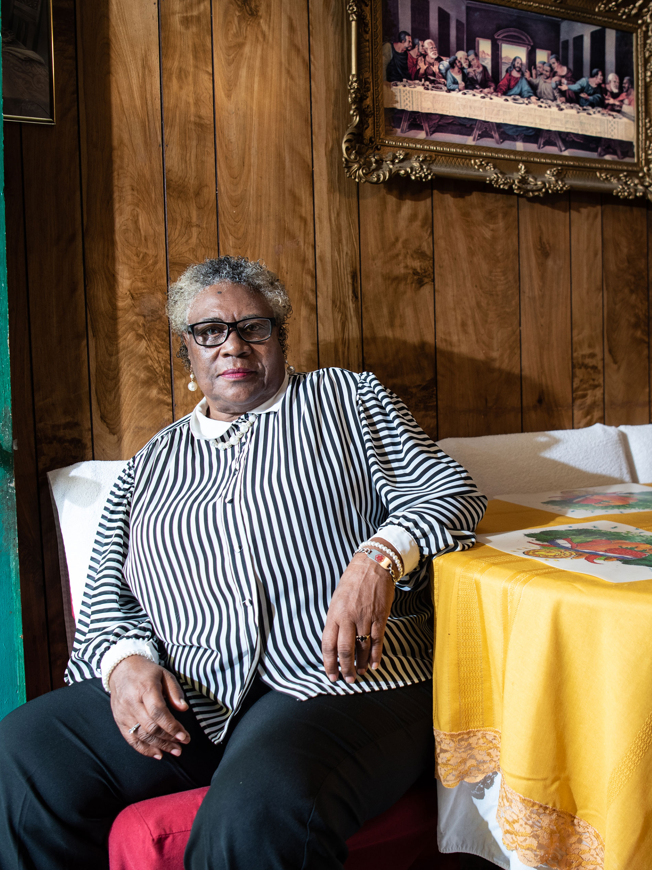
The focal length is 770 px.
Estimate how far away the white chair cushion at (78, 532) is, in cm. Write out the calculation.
Endpoints: (126, 460), (75, 619)
Real size ≈ 33.2 cm
Size in pixels = √((126 - 75)² + (619 - 460)²) = 167 px
Distance = focal length · real size / size in pixels = 770 · 33.2 / 167 = 153.1 cm
